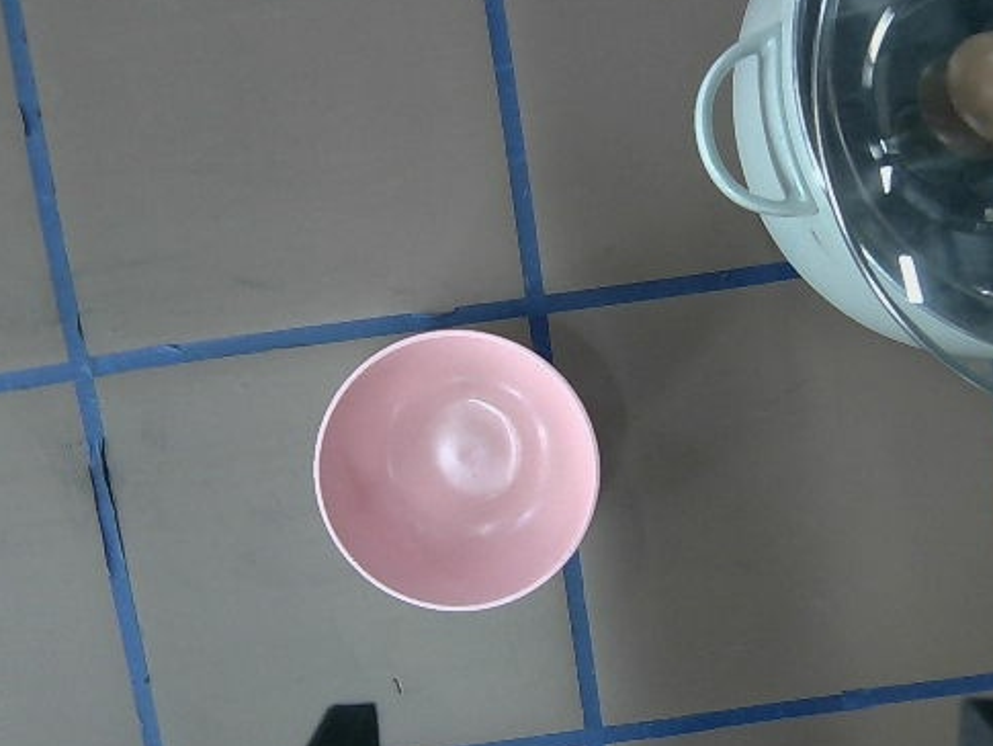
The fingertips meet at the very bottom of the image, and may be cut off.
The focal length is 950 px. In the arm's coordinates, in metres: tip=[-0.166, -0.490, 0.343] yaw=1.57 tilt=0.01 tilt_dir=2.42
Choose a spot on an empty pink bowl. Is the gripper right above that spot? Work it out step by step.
Empty pink bowl: at (457, 472)
Where the gripper would land: (610, 426)
Error right in the picture ≈ -0.080 m
Error up in the picture ≈ -0.022 m
Picture right, in the arm's axes = (cos(yaw), sin(yaw)) = (cos(1.57), sin(1.57)) = (0.001, 1.000)
Picture up, in the arm's axes = (-sin(yaw), cos(yaw)) = (-1.000, 0.001)
Move = error right × picture right + error up × picture up = -0.080 × (0.001, 1.000) + (-0.022) × (-1.000, 0.001) = (0.022, -0.080) m
New position = tip + move = (-0.166, -0.490) + (0.022, -0.080) = (-0.144, -0.570) m
Distance to move = √(0.022² + (-0.080)²) = 0.083 m
Lined up (within 0.02 m)? 0.083 ≥ 0.02, so no
